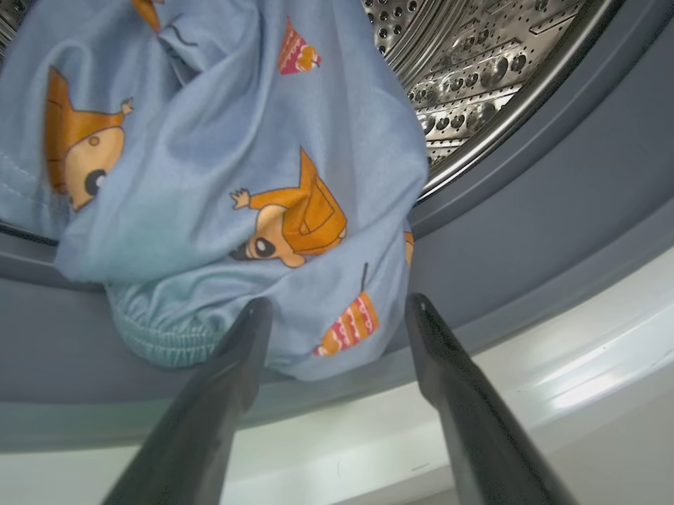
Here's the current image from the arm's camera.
1. farther from camera: pixel <503, 23> than pixel <564, 57>?
A) No
B) Yes
B
2. i need the depth for pixel <298, 238>
A) 22 cm
B) 89 cm
C) 44 cm
D) 11 cm
D
3. Please report the distance between the lens and pixel <589, 77>.
A) 17 cm
B) 24 cm
C) 34 cm
D) 12 cm
D
4. What's the z-distance of pixel <301, 151> from the camera?
A) 5 cm
B) 7 cm
C) 11 cm
C
5. Quick one: depth of pixel <429, 17>?
A) 22 cm
B) 34 cm
B
6. Judging from the image, how far is pixel <451, 130> from pixel <301, 151>?
A) 24 cm
B) 16 cm
A
7. Distance from camera to pixel <451, 130>: does it exceed 20 cm?
A) No
B) Yes
B
